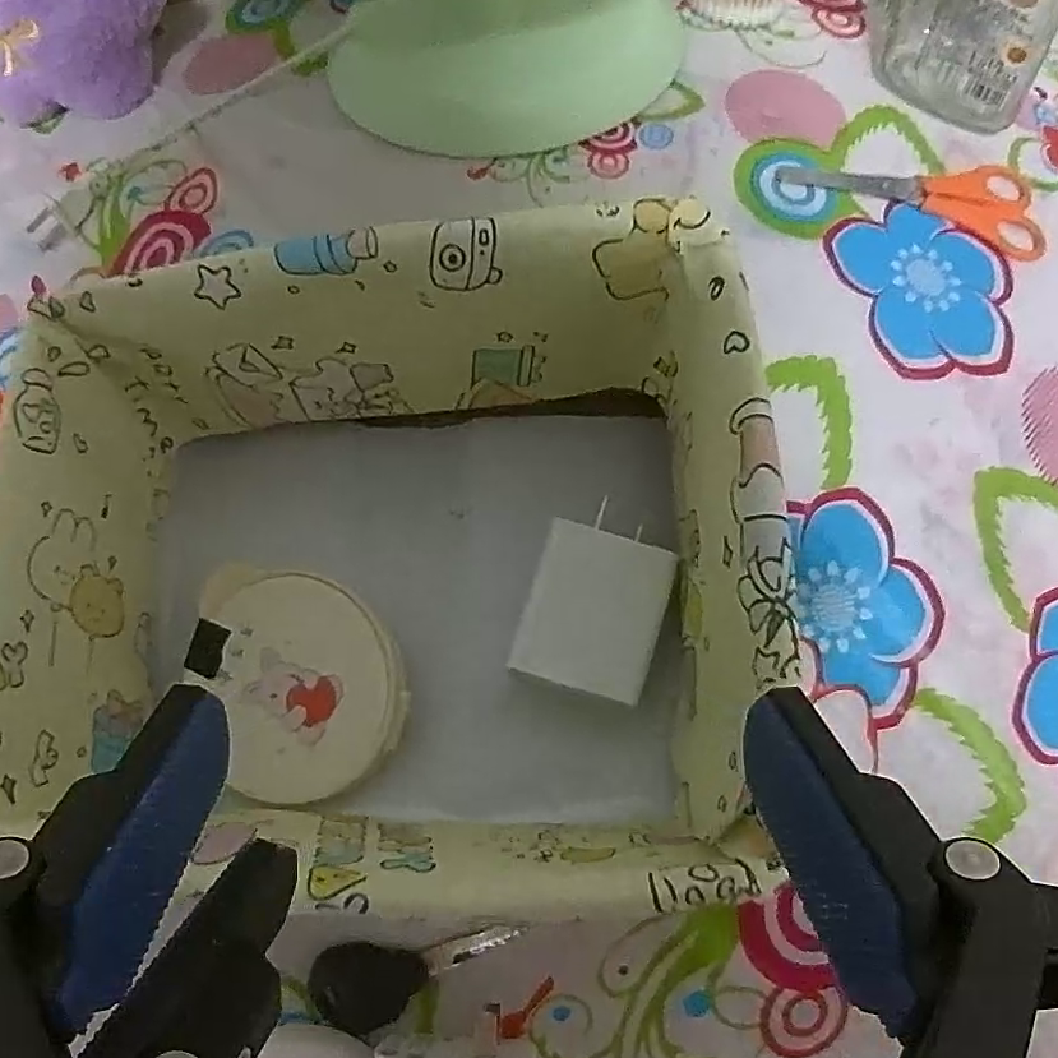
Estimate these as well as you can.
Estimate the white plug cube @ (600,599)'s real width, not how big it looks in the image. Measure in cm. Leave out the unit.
3.8
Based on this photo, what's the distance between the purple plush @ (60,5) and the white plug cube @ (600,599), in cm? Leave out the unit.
38.7
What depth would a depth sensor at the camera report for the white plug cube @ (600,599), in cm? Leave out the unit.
21.9
